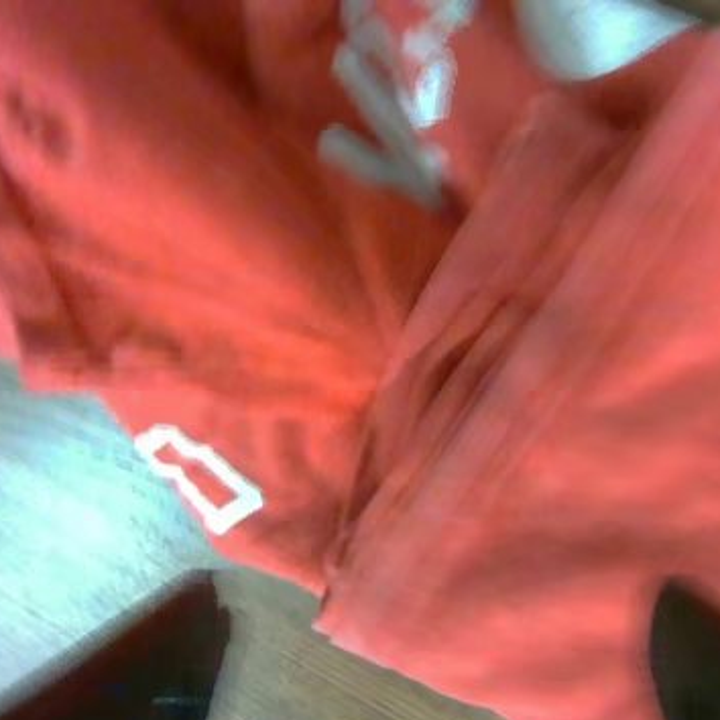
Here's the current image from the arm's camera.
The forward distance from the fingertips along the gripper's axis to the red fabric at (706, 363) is 4.9 centimetres.
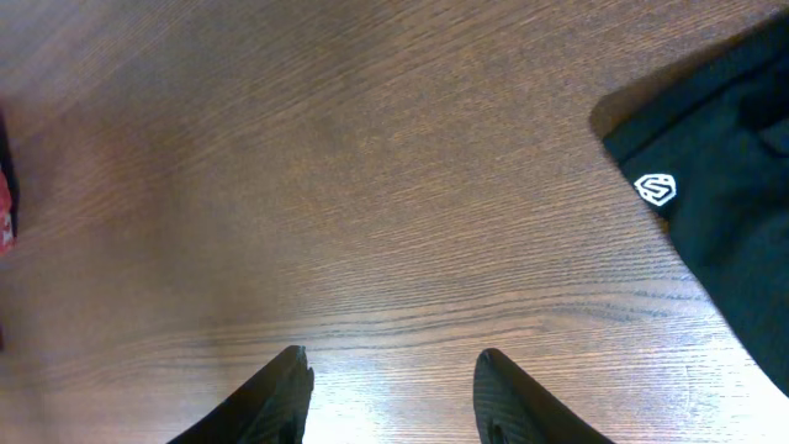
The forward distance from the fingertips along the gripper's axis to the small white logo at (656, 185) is 10.7 centimetres.
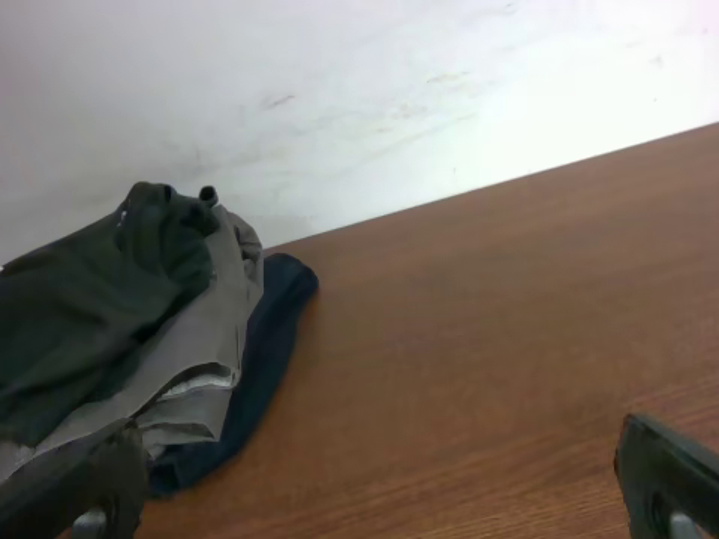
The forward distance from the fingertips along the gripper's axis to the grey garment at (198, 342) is 19.2 centimetres.
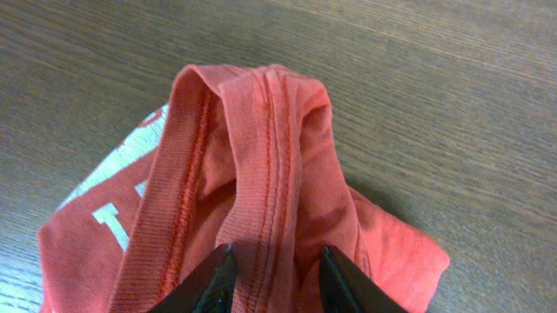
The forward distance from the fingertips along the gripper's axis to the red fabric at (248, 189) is 1.5 centimetres.
